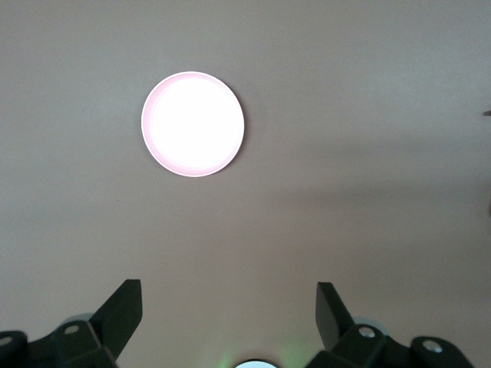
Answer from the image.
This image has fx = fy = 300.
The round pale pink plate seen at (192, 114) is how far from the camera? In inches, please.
It's about 22.9 in away.
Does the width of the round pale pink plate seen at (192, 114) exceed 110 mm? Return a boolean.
True
